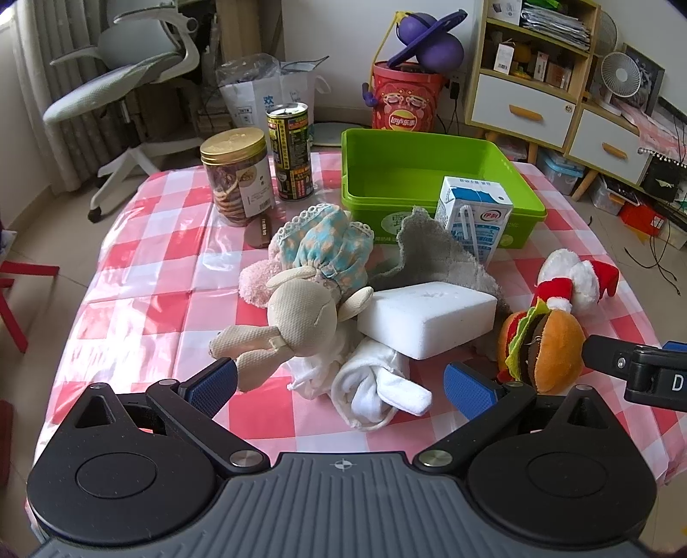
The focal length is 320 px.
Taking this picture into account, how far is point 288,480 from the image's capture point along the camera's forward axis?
0.05 metres

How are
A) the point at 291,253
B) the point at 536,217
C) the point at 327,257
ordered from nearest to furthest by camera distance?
the point at 327,257
the point at 291,253
the point at 536,217

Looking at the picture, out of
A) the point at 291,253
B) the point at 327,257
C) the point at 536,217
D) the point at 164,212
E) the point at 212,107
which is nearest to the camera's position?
the point at 327,257

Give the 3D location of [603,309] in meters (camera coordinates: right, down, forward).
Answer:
(0.334, 0.025, 0.310)

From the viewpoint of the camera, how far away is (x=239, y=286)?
30.6 cm

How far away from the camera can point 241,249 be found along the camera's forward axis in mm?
376

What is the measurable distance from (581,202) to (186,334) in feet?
4.65

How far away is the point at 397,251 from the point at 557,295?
0.612 ft

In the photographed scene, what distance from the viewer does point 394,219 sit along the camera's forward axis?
1.133 ft

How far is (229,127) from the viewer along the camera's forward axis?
3.879ft

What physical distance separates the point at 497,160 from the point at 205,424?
1.700 feet

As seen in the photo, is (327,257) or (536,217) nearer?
(327,257)

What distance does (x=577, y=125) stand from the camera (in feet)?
2.57

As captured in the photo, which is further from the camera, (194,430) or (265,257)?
(265,257)

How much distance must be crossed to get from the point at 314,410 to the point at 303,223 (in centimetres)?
16.0

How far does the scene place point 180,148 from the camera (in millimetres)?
1119

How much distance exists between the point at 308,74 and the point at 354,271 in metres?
1.08

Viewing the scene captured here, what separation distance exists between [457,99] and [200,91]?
1.09 metres

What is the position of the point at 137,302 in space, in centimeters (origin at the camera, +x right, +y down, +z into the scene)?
(-24.3, 1.5, 32.5)

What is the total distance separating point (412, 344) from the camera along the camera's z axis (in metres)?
0.21

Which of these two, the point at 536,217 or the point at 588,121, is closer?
the point at 536,217

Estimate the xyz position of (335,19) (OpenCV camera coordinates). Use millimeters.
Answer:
(-28, -1111, 972)

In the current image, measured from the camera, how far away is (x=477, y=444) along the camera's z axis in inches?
2.48
